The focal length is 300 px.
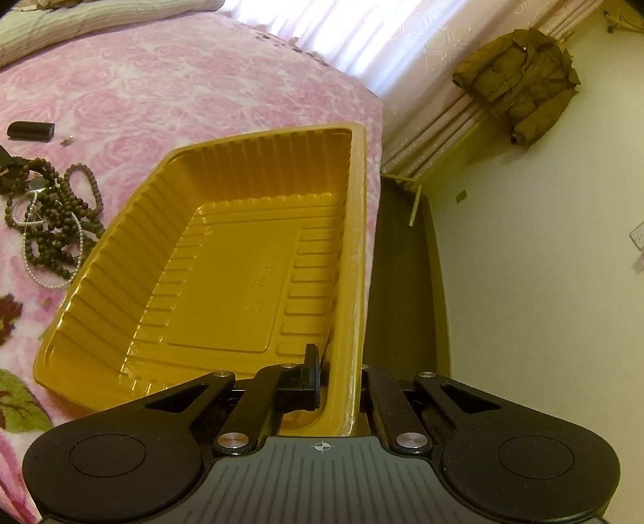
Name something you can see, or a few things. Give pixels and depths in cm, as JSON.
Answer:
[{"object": "hanging jacket", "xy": [518, 79], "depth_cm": 117.0}, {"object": "empty gold plastic tray", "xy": [249, 258], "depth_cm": 22.6}]

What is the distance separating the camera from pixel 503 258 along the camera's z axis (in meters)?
1.21

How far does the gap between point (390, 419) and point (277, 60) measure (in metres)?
1.04

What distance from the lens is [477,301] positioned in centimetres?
124.6

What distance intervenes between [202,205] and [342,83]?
93.0cm

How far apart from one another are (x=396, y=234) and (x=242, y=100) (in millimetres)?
1297

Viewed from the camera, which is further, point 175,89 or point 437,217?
point 437,217

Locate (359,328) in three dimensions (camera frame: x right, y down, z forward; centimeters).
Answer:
(1.4, 2.4, 10.9)

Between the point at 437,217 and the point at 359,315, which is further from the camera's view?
the point at 437,217

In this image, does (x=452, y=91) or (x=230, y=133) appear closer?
(x=230, y=133)

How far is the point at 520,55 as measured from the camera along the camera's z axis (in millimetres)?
1115

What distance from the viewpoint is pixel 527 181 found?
125.6 centimetres

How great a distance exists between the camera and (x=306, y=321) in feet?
0.60

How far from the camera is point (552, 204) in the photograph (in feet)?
3.44

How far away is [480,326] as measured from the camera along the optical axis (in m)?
1.16

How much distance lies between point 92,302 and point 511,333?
1.25 m

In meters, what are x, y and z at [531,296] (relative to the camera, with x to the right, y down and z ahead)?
(0.820, 0.124, 0.983)

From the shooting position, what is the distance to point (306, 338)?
0.571ft
